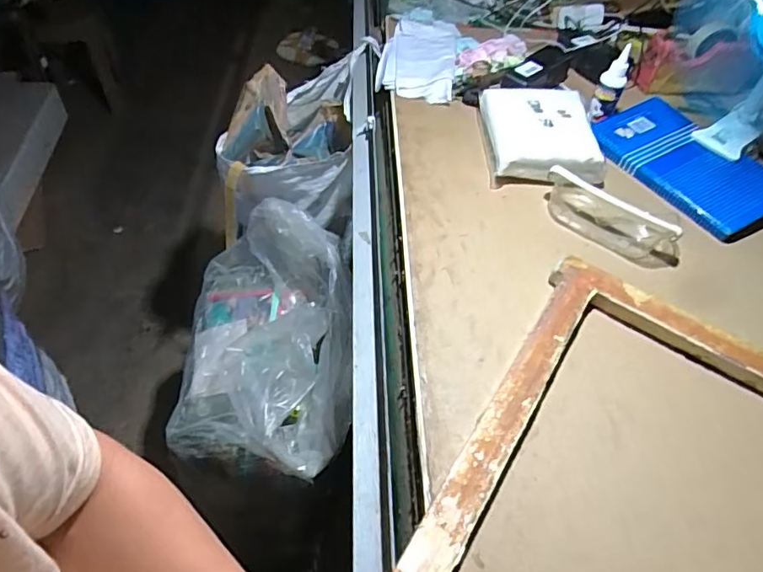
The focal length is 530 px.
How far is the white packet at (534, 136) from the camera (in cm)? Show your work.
Edges: (484, 138), (596, 138)
Physical span ≈ 18.6 cm
Span in pixels = 596 - 484 = 112 px
Depth = focal length * physical span / span in pixels = 530 * 18.6 / 112 = 88.0 cm
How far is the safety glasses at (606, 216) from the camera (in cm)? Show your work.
Edges: (549, 191), (679, 257)
Physical span ≈ 20.7 cm
Span in pixels = sqrt((679 - 549)^2 + (257 - 191)^2) = 146 px
Depth = focal length * physical span / span in pixels = 530 * 20.7 / 146 = 75.1 cm
